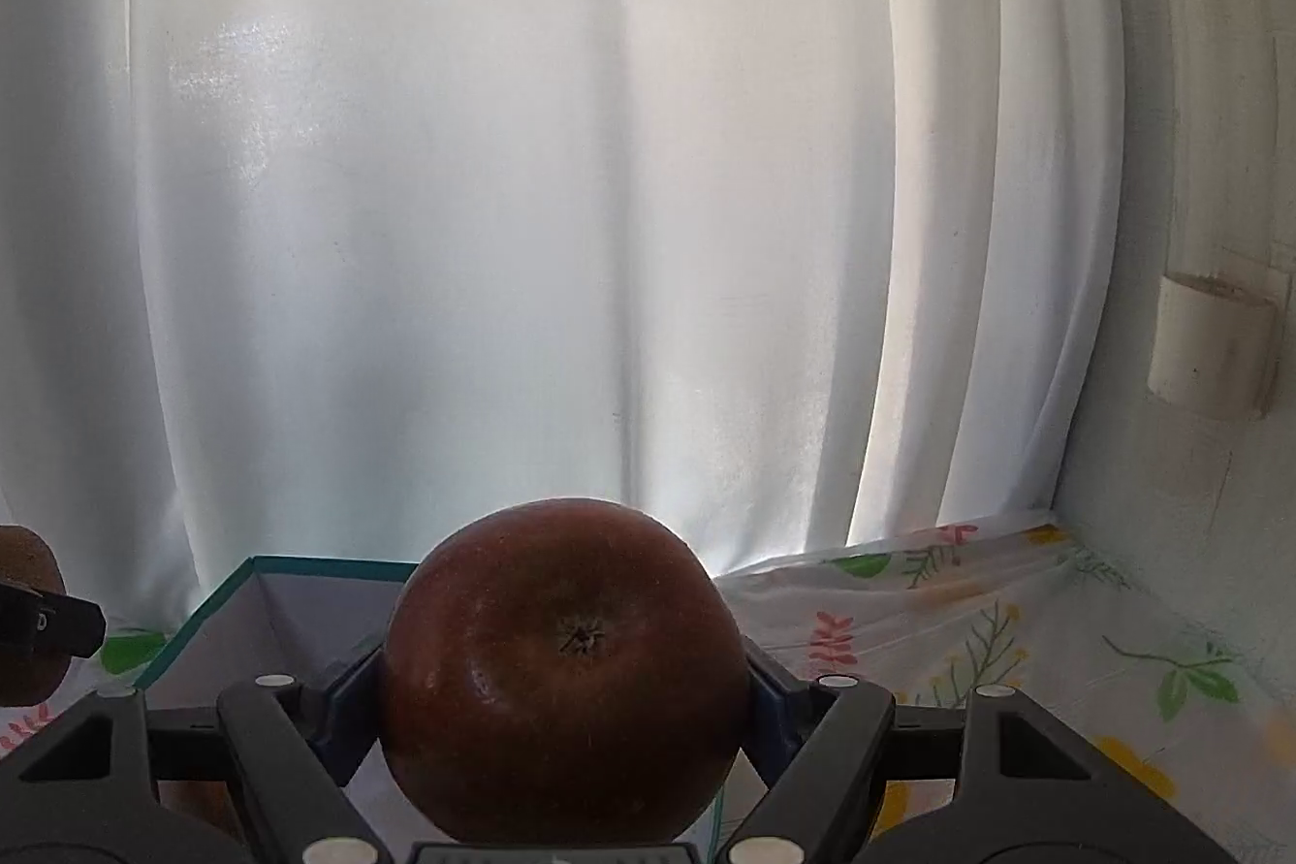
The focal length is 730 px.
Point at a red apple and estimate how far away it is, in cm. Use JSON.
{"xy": [563, 684], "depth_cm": 9.5}
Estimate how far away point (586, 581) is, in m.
0.102
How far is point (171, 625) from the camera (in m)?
0.503
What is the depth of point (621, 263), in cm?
41.9
